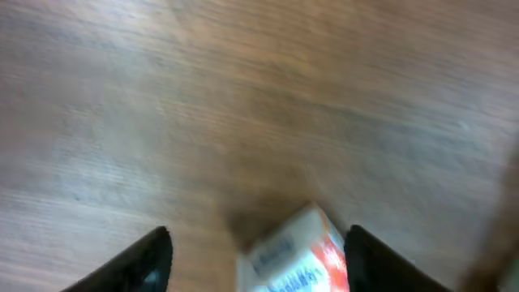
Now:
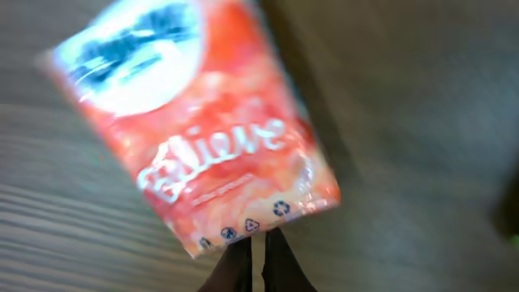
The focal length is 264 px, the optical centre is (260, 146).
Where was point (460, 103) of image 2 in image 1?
[443, 238]
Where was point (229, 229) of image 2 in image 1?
out of view
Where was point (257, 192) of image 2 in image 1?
out of view
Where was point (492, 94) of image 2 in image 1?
[462, 235]
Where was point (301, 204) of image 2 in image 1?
out of view
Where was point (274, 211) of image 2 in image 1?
out of view
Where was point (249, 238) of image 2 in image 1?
on the gripper
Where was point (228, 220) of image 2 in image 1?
out of view
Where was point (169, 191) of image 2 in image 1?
out of view
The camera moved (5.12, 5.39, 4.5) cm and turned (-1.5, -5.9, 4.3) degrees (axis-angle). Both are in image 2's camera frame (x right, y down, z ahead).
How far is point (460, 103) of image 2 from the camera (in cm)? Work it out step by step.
Match in image 1: (443, 238)
Lens distortion: small
With the camera's turn undone = (443, 238) rotated by (1.5, 5.9, -4.3) degrees = (492, 222)
Shift in y = 222 - 103 = 119 px
Pixels from centre = 222 - 146 = 76 px
Depth = (focal length × move down - pixels from centre × move ahead) / shift = (264 × 5.39 - 76 × 4.5) / 119 = (1422.96 - 342) / 119 = 1080.96 / 119 = 9.1 cm
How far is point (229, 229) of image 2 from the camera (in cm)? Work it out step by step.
Match in image 1: out of view, so can't triangulate
Depth ≈ 7.7 cm
